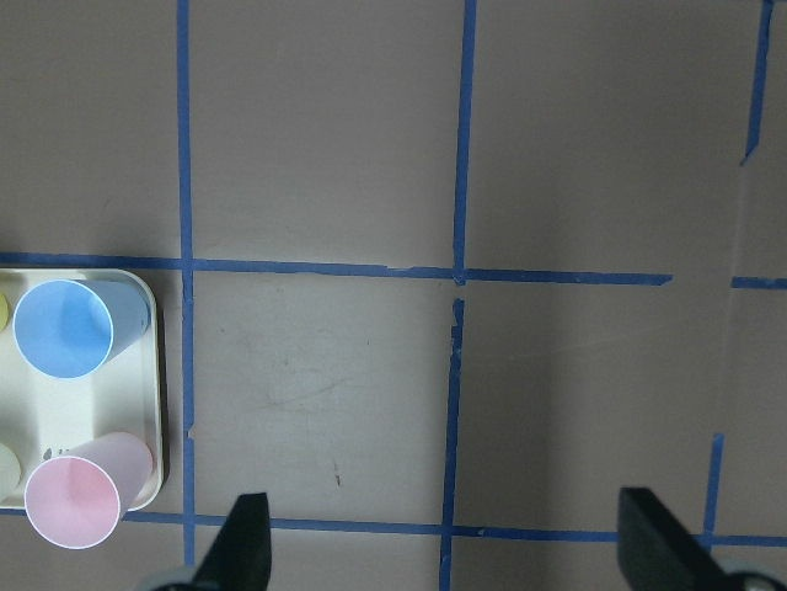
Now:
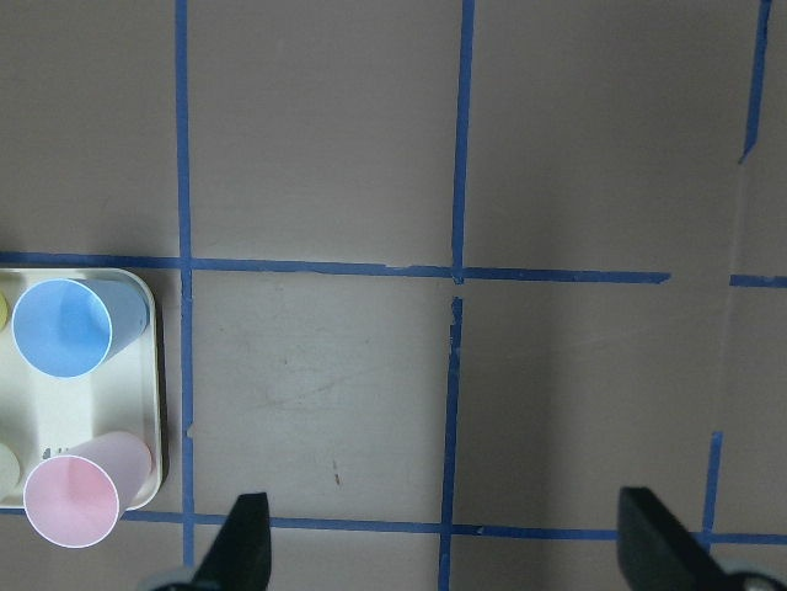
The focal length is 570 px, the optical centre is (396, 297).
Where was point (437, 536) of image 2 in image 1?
[437, 537]
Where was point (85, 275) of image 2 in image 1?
[86, 275]
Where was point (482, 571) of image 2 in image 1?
[483, 573]
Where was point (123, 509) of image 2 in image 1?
[124, 509]
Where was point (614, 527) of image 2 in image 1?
[614, 529]
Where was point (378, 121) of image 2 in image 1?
[379, 122]
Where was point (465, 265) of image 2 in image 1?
[466, 266]
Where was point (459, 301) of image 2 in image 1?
[460, 302]
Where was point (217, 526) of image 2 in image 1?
[217, 526]
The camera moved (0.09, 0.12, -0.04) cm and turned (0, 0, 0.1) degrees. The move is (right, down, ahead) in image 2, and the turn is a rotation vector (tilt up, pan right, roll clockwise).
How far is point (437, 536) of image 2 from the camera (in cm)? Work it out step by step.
In image 1: (437, 537)
Lens distortion: small
Without the rotation = (437, 537) rotated by (0, 0, -0.1) degrees = (437, 537)
Disparity in y = 537 - 536 = 1 px, too small to triangulate
Depth ≈ 53.3 cm
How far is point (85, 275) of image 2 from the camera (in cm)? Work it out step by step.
In image 1: (86, 275)
Lens distortion: small
Without the rotation = (86, 275) rotated by (0, 0, -0.1) degrees = (86, 276)
Disparity in x = 86 - 85 = 1 px, too small to triangulate
Depth ≈ 50.5 cm
